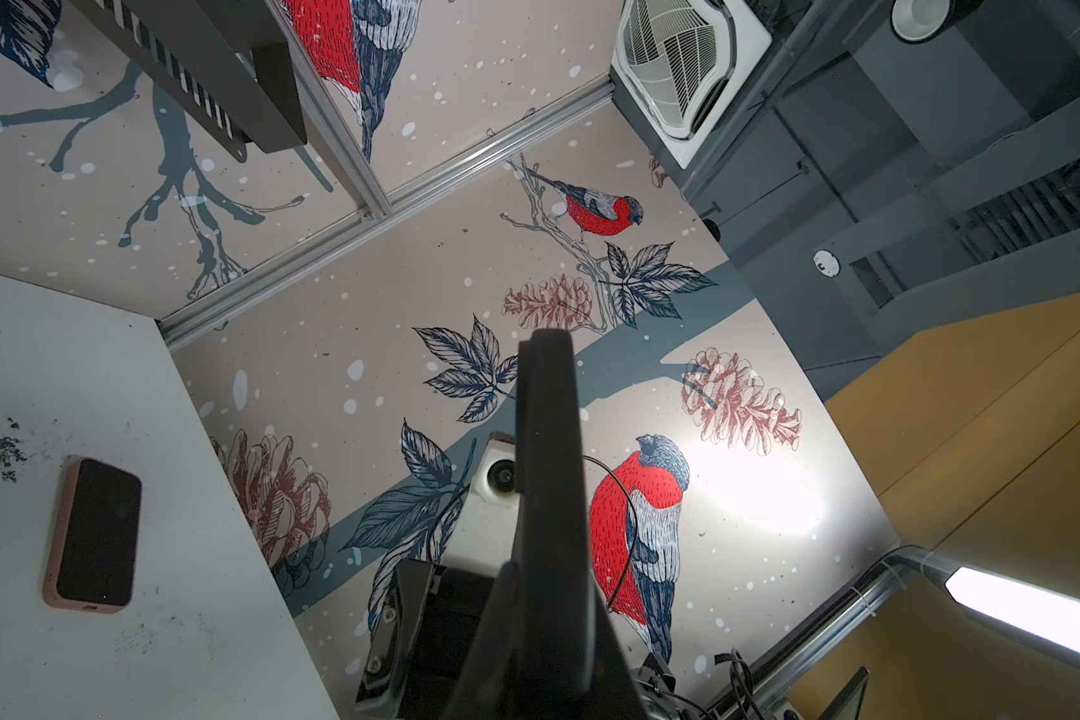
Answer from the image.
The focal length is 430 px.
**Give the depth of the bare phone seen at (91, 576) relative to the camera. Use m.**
0.417 metres

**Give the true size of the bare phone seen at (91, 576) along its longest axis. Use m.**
0.145 metres

